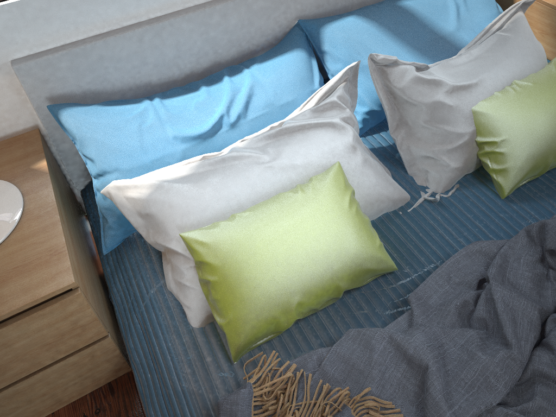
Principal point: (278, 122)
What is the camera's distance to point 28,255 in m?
1.12

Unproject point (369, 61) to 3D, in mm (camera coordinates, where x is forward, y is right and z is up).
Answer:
(1411, 273, 183)

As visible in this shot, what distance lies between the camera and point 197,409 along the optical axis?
41.4 inches

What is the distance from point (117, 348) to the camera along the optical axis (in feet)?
4.18

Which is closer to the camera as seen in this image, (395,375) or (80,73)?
(395,375)

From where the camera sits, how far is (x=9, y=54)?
4.35 ft

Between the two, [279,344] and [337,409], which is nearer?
[337,409]

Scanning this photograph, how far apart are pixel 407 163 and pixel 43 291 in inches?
41.8

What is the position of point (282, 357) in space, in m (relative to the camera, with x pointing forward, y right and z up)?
(1.11, 0.01, -0.55)

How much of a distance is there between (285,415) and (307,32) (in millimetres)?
1152

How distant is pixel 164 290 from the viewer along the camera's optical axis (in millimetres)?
1266

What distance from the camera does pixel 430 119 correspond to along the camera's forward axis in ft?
4.75

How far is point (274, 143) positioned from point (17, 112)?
2.59 ft

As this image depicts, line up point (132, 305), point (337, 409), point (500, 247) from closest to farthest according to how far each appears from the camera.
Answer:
point (337, 409) → point (500, 247) → point (132, 305)

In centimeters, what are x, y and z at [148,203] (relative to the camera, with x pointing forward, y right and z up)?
(125, -34, -21)

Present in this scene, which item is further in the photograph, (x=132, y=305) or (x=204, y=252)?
(x=132, y=305)

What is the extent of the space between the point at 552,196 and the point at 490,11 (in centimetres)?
78

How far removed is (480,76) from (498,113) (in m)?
0.14

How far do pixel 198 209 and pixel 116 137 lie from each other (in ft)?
1.08

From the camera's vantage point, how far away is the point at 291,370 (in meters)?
1.03

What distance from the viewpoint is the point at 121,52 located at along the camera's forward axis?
4.74ft

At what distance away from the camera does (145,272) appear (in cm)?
132

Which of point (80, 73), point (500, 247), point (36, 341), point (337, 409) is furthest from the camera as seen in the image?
point (80, 73)
